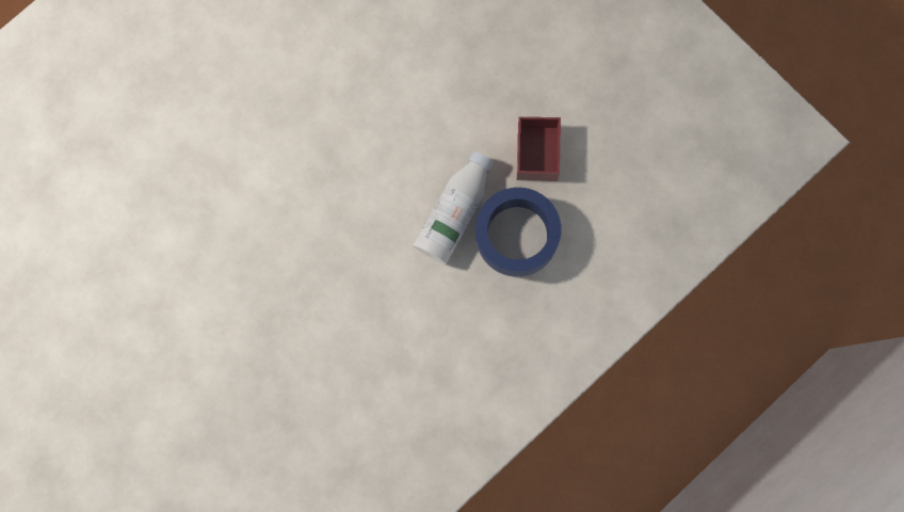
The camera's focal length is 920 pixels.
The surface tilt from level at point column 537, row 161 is 0°.
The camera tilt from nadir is 10°.
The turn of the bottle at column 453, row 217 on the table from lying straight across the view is 61°.
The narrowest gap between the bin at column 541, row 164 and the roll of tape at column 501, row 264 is 2.1 cm.
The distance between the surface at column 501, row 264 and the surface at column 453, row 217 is 8.3 cm.
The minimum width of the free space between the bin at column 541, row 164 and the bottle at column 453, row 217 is 3.0 cm.
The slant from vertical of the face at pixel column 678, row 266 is 90°.
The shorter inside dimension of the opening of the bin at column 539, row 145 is 4.8 cm.
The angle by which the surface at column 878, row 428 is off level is 90°.
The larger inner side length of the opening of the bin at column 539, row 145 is 6.8 cm.
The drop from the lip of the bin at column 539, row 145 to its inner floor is 3.6 cm.
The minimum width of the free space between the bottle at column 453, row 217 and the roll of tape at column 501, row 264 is 0.7 cm.
